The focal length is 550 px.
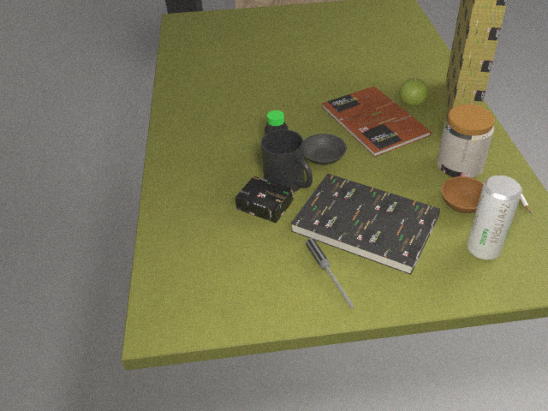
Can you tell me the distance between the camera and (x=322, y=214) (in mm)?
908

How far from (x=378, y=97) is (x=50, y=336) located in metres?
1.309

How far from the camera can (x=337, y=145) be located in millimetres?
1051

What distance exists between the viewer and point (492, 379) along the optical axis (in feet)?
5.253

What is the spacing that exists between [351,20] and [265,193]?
741 mm

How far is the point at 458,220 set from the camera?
90.7 centimetres

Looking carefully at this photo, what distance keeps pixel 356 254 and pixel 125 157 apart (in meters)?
1.819

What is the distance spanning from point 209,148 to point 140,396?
35.71 inches

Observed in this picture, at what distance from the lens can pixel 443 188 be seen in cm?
93.2

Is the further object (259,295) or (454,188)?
(454,188)

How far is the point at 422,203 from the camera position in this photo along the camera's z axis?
915 millimetres

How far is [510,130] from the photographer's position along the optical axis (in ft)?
8.129

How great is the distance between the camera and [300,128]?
111.8cm

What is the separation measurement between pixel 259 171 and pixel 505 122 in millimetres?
1896

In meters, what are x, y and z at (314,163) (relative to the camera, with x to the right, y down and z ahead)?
(0.077, -0.078, 1.035)

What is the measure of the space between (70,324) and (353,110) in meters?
1.233

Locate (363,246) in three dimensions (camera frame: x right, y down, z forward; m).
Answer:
(0.140, 0.063, 0.852)

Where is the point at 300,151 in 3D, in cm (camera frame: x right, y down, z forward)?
(4.6, -9.1, 93.4)

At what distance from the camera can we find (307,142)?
1.054 meters
